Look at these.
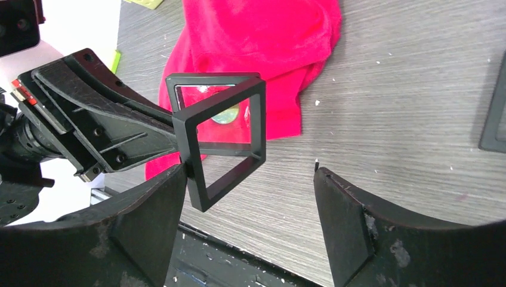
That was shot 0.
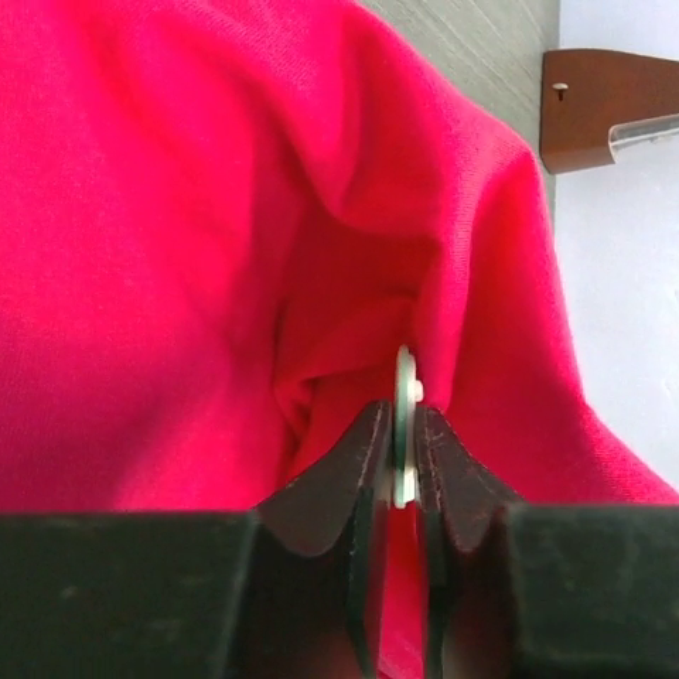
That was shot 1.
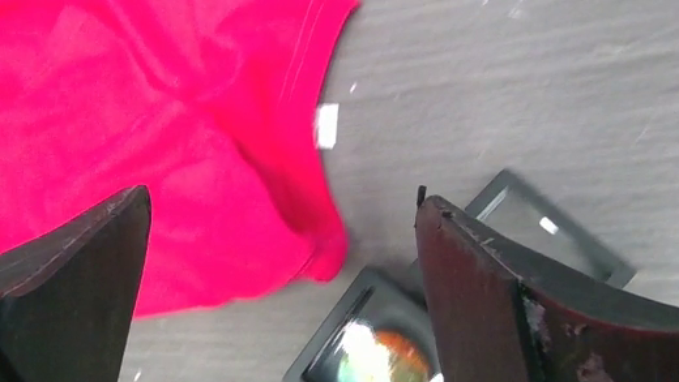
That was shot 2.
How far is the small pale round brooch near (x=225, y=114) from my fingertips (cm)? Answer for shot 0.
4.1 centimetres
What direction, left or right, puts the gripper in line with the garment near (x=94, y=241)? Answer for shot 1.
left
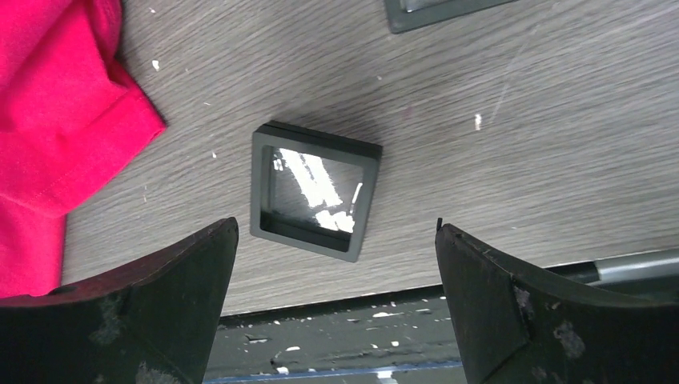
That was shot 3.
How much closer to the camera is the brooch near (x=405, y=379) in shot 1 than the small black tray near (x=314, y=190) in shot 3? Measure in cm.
7.0 centimetres
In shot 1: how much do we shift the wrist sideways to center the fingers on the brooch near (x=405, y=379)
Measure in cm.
0.2 centimetres right
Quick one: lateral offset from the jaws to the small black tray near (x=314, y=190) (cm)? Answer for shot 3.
1.4 centimetres left
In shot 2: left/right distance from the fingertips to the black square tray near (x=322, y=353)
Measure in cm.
1.8 centimetres right
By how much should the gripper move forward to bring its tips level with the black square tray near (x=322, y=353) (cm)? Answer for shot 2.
1.5 centimetres
